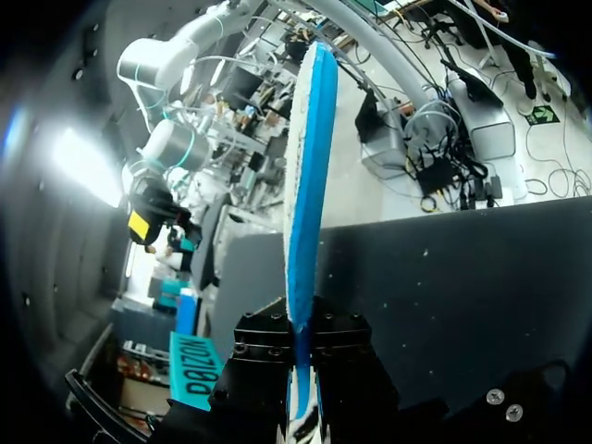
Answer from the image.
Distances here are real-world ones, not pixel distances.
Prompt: Give me the direct distance from point (x=220, y=187) to point (x=289, y=315). Tell me briefly.
Response: Somewhere around 170.4 inches.

Prompt: distance from camera to point (x=204, y=87)? Tell me briefly.
Response: Approximately 134.7 inches.

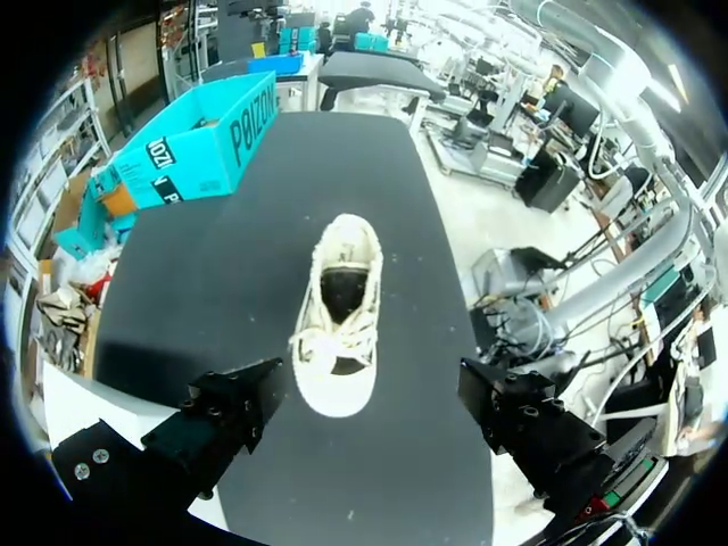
Prompt: Give me the direct distance from point (x=400, y=388) to point (x=257, y=226). Tell me briefly.
Response: Somewhere around 13.1 inches.

Prompt: distance from camera to point (x=354, y=204)? Tell me briefly.
Response: Approximately 16.8 inches.

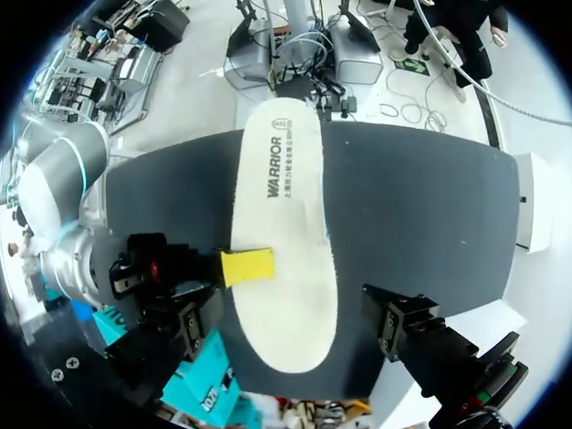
Prompt: Give me the direct distance from point (x=254, y=120) to point (x=305, y=296). Tell me briefly.
Response: Somewhere around 6.0 inches.

Prompt: distance from camera to point (x=305, y=296)? Tell me briefly.
Response: Approximately 5.5 inches.

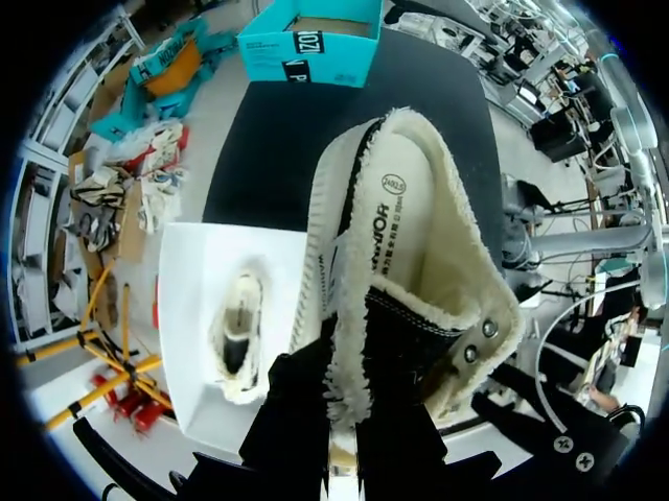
Prompt: Give me the direct distance from point (x=451, y=115) to point (x=282, y=96). Tell me briefly.
Response: Somewhere around 17.3 inches.

Prompt: distance from camera to point (x=289, y=299)? Tell me briefly.
Response: Approximately 15.3 inches.

